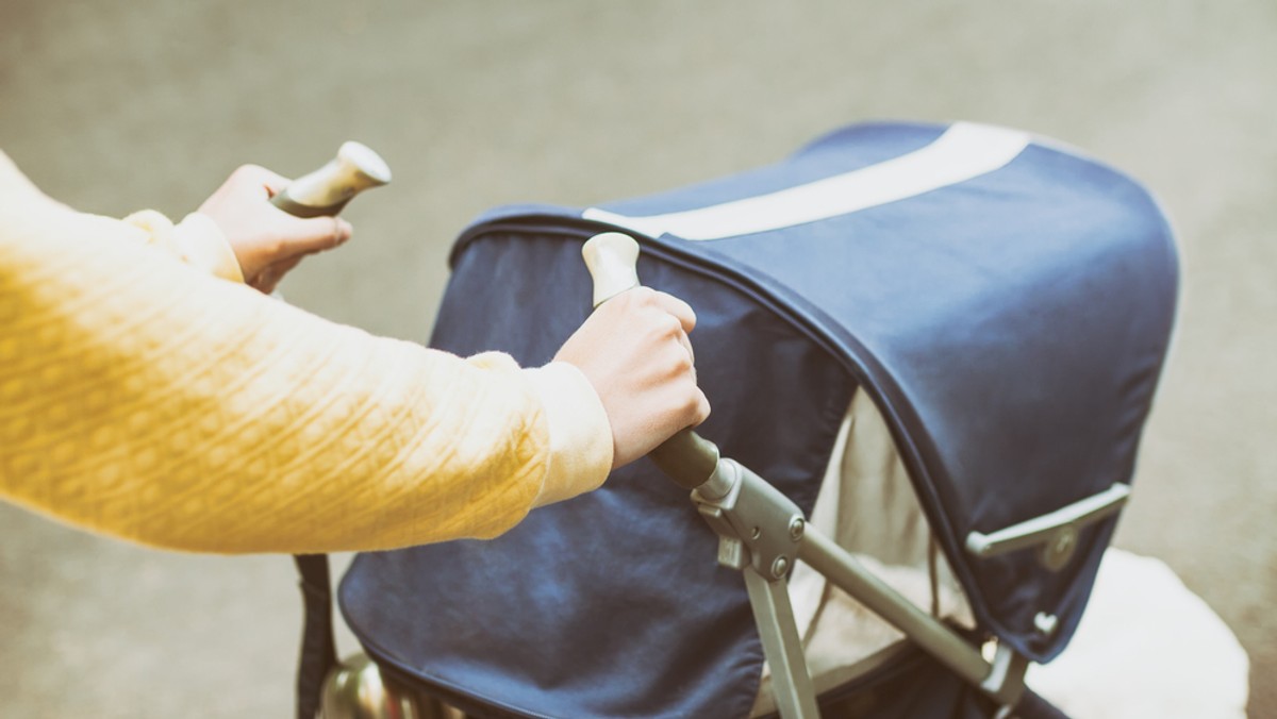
**The handlebar grip @ (x=607, y=286) length, in cm?**
15.4 cm

**Quick question, how long is the sweater cuff @ (x=573, y=433), in cm?**
7.1 cm

**How far do you reckon the sweater cuff @ (x=573, y=433) is from the handlebar grip @ (x=607, y=286), in cm?**
11.2 cm

